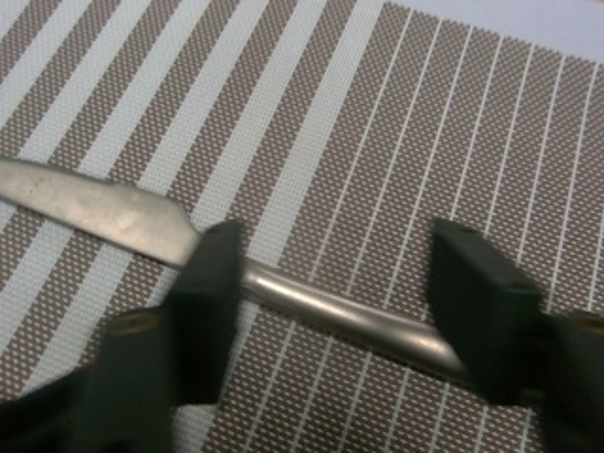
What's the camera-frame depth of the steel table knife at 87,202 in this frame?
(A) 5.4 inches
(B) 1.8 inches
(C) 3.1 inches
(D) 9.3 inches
A
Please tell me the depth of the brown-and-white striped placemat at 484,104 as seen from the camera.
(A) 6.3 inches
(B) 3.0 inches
A
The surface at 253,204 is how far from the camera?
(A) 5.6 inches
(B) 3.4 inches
A
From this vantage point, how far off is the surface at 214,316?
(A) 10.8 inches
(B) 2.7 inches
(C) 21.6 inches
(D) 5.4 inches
B
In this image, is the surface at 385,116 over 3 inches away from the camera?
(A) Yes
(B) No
A
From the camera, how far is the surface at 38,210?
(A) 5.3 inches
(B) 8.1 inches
A
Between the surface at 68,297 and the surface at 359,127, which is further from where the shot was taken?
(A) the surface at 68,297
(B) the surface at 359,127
B
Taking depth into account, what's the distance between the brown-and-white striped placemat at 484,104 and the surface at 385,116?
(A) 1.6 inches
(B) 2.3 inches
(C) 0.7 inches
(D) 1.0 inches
A
